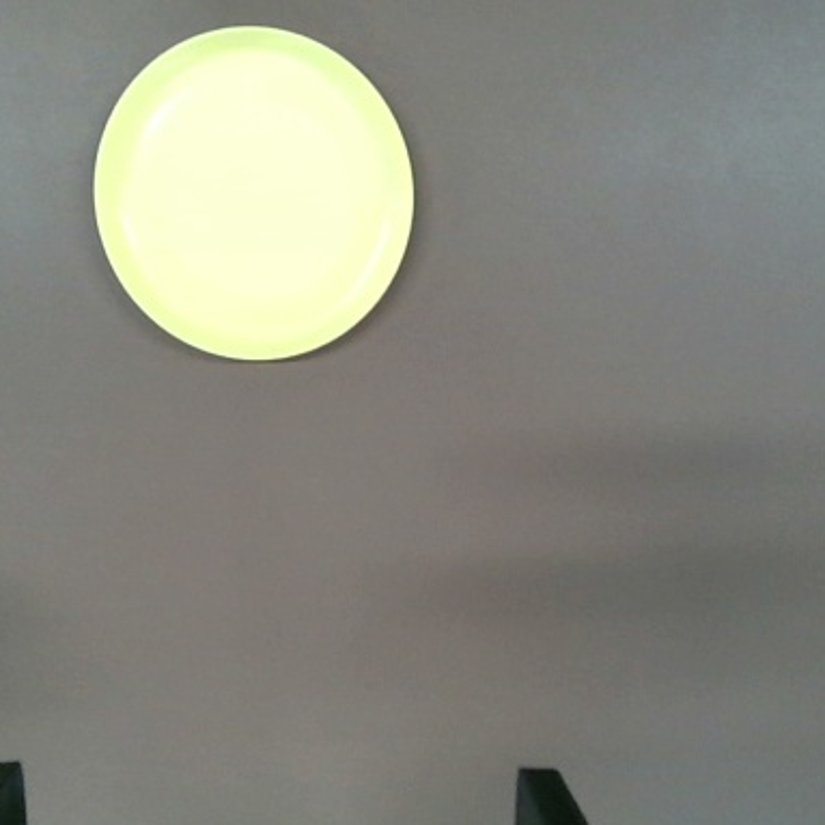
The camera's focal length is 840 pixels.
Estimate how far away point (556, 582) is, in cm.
56.6
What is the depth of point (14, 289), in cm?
51.0
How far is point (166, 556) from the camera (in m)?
0.557
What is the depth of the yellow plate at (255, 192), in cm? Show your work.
True size ~ 18.5 cm
Edges: (254, 29), (254, 358)
Size in the image = 358 - 29 = 329 px
Distance = focal length * true size / size in the image = 840 * 18.5 / 329 = 47.2 cm
